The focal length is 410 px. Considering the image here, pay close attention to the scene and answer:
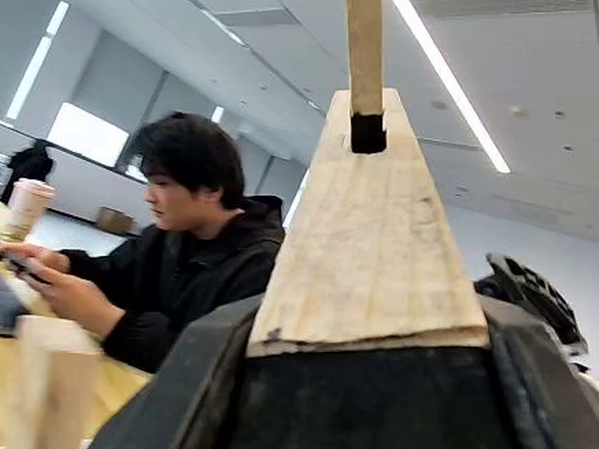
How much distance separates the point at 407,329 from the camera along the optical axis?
0.066 meters

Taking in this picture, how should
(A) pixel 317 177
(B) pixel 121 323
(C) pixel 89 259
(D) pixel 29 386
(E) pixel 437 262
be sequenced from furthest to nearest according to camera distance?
(C) pixel 89 259, (B) pixel 121 323, (D) pixel 29 386, (A) pixel 317 177, (E) pixel 437 262

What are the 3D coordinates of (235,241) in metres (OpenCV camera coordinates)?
(-0.134, 0.038, 0.908)

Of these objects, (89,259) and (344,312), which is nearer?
(344,312)

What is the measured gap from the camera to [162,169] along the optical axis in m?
0.878

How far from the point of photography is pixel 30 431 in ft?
0.553

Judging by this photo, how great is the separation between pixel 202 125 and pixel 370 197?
2.825 feet

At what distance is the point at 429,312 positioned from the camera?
0.224 ft

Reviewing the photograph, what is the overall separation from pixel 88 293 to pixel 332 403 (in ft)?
2.747

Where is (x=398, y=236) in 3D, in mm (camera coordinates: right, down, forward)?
(21, 2, 86)

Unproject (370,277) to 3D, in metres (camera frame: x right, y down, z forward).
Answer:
(0.014, 0.010, 0.078)

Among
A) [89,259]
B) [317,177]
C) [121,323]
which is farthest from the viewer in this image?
[89,259]

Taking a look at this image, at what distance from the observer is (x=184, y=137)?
2.897 feet

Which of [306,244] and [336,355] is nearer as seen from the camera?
[336,355]

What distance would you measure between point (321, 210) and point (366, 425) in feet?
0.172

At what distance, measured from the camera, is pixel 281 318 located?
0.238 feet

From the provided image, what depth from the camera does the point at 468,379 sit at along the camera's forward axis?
0.060m

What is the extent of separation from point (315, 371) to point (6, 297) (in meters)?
0.906

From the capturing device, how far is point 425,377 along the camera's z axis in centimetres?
6.1

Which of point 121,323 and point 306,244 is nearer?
point 306,244

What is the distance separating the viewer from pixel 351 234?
0.089 metres

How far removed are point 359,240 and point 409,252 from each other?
0.011 meters

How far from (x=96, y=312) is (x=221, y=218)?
0.293 m
